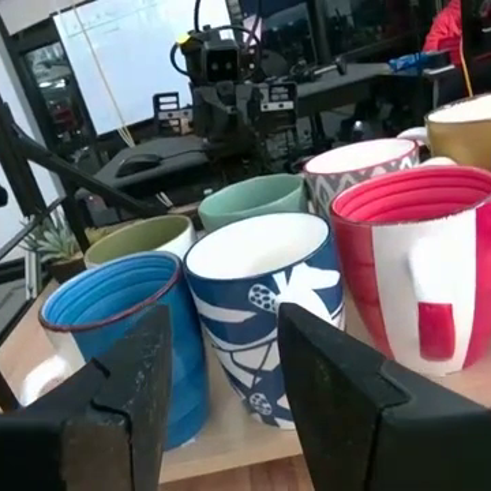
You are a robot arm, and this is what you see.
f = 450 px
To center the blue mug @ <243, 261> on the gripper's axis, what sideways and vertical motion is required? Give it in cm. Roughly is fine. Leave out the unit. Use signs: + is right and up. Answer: 2, -5
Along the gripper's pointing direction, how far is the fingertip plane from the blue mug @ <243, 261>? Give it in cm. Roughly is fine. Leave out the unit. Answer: 15
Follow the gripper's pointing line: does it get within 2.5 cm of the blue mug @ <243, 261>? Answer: No.
